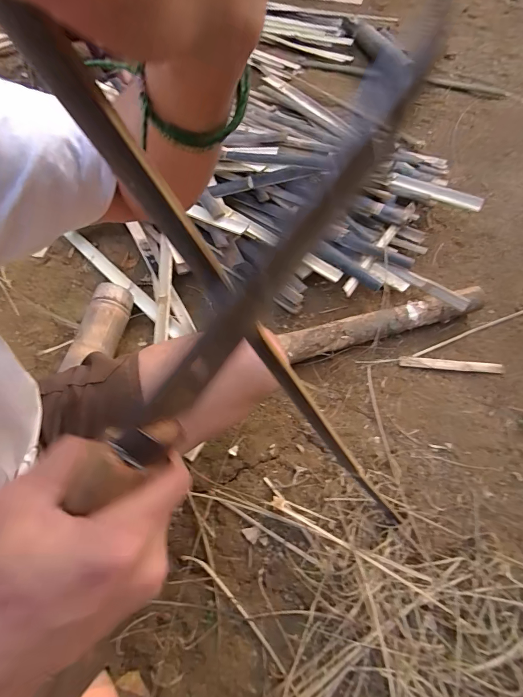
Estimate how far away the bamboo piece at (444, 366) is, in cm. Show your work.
Edges: (398, 361), (504, 370)
True span ≈ 25.1 cm
Span in pixels = √((504 - 398)² + (370 - 361)²) = 106 px
Focal length ≈ 350 px
Depth = focal length × true span / span in pixels = 350 × 25.1 / 106 = 82.9 cm
